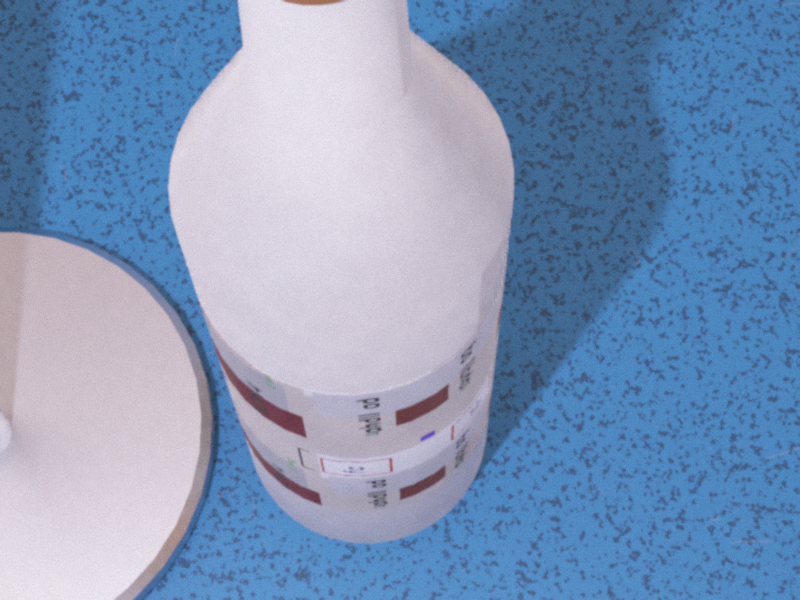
The surface at (714, 272) and the surface at (405, 453) differ in depth, and the closer of them is the surface at (405, 453).
The surface at (114, 531) and the surface at (362, 86) differ in depth, and the closer of them is the surface at (362, 86).
The surface at (712, 27) and the surface at (315, 455) differ in depth, and the closer of them is the surface at (315, 455).
The surface at (90, 417) appears at a camera distance of 54 cm.
